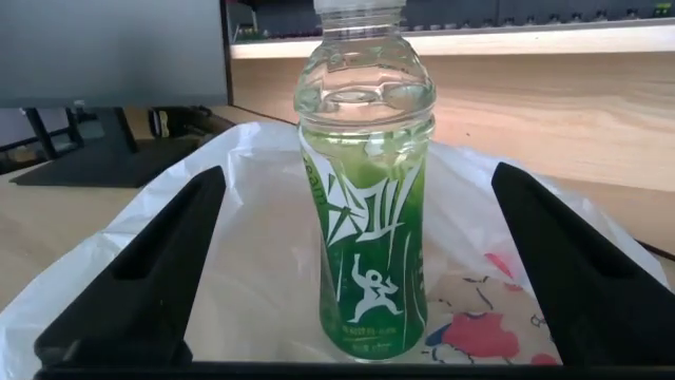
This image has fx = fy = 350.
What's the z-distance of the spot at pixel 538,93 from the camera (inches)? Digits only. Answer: 16.8
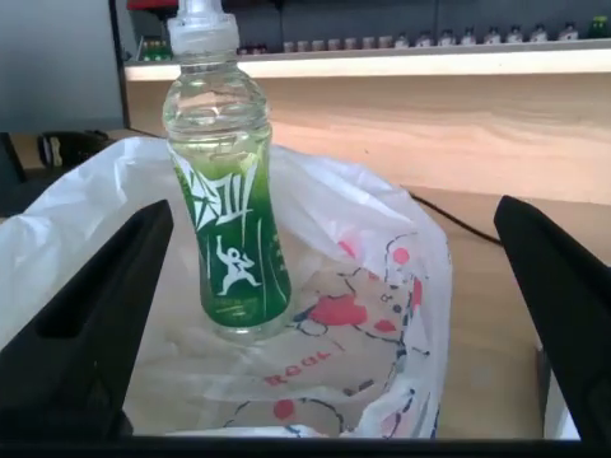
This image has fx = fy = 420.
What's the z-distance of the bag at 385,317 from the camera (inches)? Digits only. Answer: 12.8
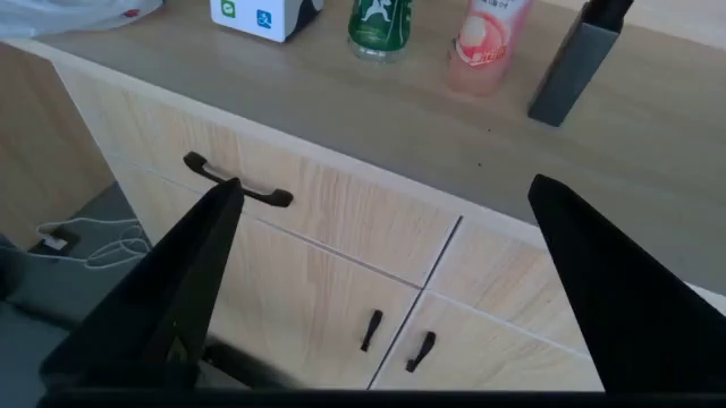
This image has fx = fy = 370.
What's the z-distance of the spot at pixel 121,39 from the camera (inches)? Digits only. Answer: 15.8
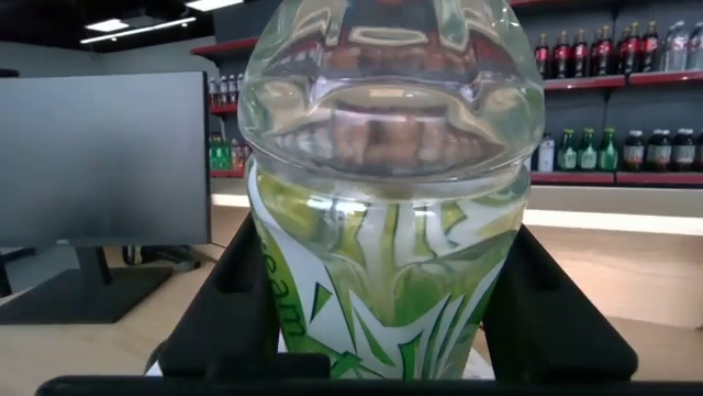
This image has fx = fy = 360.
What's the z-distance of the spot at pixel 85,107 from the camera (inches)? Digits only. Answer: 23.6
